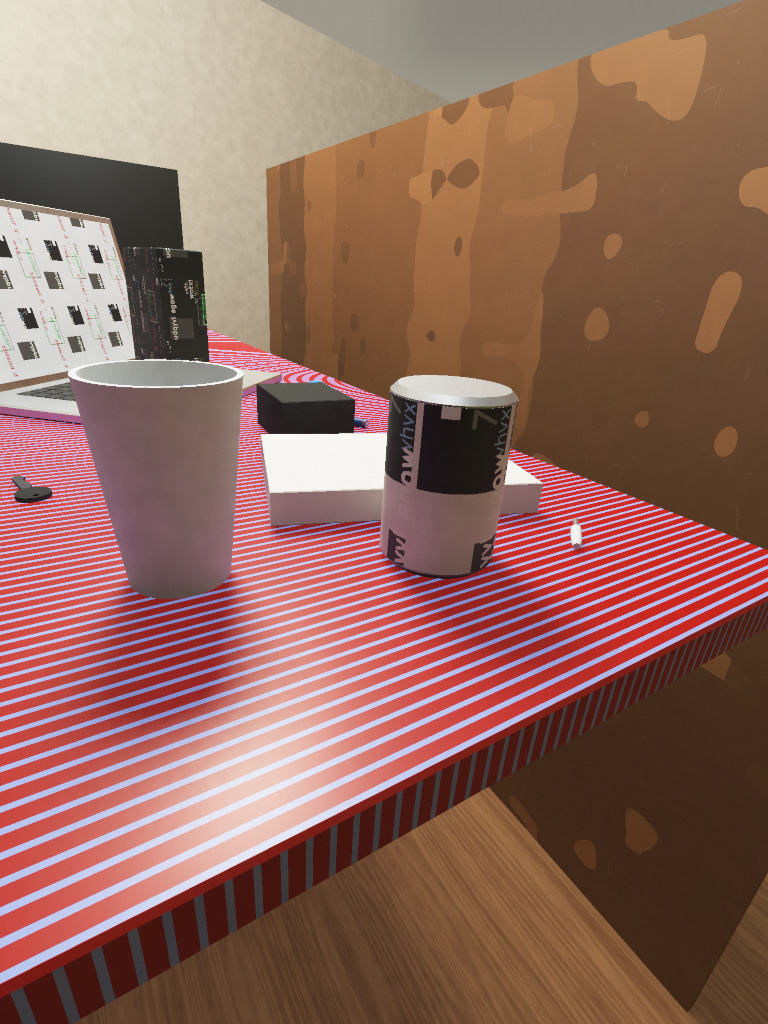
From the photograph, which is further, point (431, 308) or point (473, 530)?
point (431, 308)

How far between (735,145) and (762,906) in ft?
4.310

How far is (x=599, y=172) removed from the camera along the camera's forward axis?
76.0 cm

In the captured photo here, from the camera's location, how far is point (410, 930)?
3.129 ft

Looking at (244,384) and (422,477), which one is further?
(244,384)

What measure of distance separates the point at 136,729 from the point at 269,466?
0.774 ft

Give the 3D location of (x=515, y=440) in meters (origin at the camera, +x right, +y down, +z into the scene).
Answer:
(0.246, -0.134, 0.986)

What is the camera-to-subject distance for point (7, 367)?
0.639m

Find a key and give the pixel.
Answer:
[30, 491]

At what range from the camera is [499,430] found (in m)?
0.285

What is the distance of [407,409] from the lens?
285mm

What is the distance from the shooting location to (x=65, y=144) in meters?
2.529

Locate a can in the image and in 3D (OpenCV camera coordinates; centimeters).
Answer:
(445,473), at (3.4, -2.1, 28.7)

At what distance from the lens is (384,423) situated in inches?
25.79

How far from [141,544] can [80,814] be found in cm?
12.7

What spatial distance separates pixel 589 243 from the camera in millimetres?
792

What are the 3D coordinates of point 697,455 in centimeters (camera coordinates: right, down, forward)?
(42.2, -7.6, 70.8)

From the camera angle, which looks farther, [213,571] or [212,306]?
[212,306]

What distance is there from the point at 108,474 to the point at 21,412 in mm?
429
